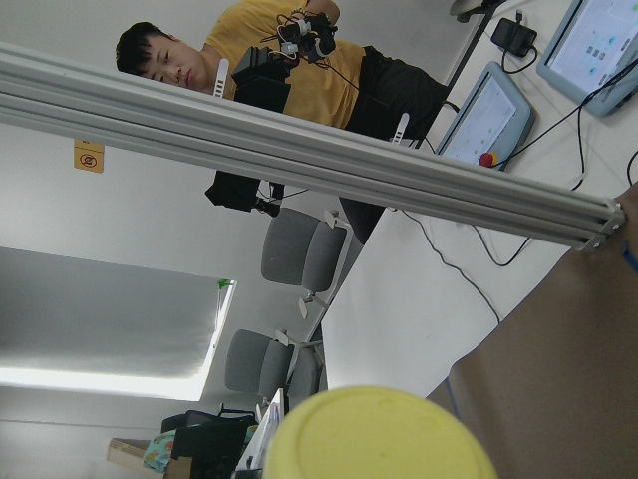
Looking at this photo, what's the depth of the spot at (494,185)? 49.5 centimetres
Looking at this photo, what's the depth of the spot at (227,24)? 145.3 centimetres
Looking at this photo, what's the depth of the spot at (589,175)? 74.9 centimetres
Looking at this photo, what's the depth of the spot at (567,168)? 79.4 centimetres
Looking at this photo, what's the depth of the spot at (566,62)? 79.8 centimetres
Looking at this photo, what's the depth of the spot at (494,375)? 72.8 centimetres
